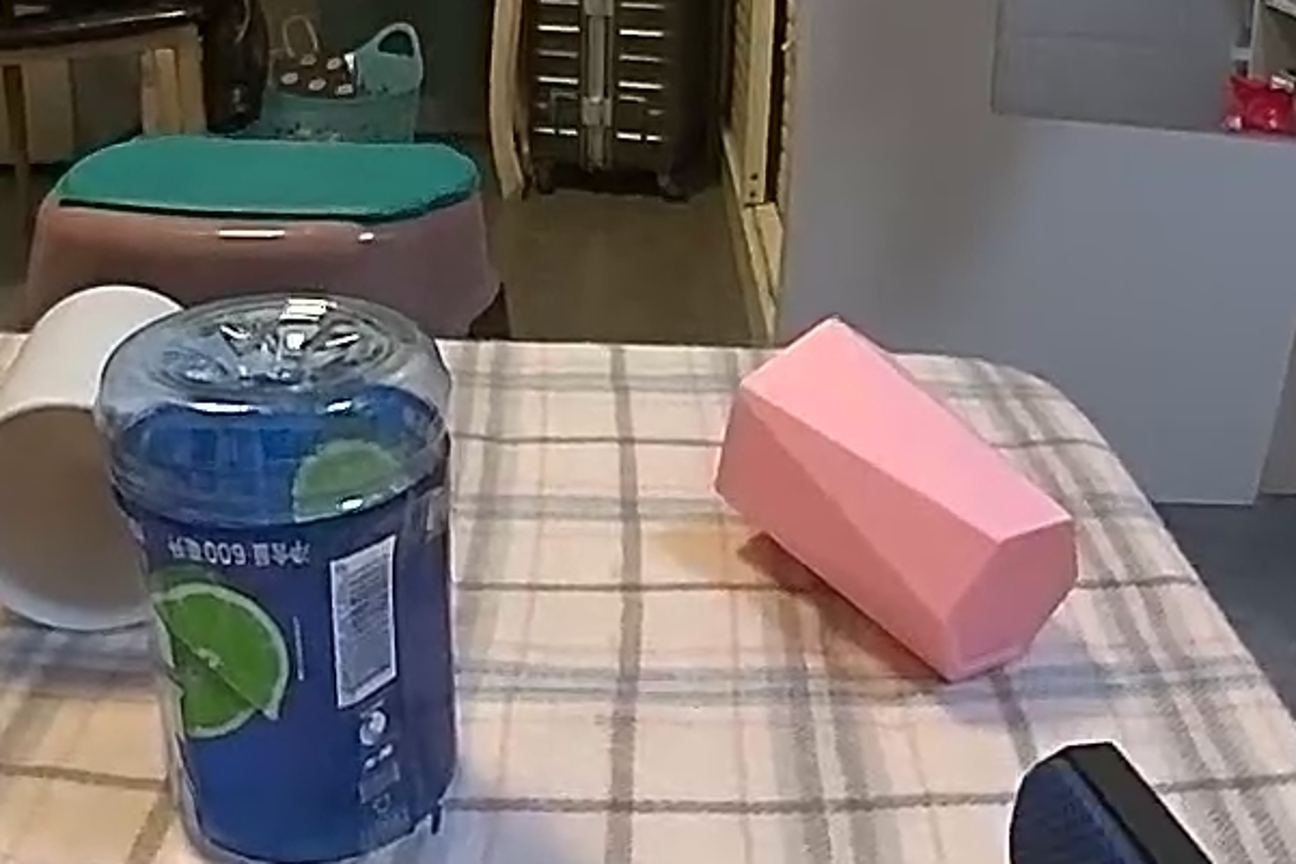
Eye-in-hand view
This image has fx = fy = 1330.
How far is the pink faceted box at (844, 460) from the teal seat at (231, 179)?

approx. 26.9in

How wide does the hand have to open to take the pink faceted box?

approx. 2.2in

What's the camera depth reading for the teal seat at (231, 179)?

approx. 37.5in

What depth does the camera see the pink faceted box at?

approx. 13.6in

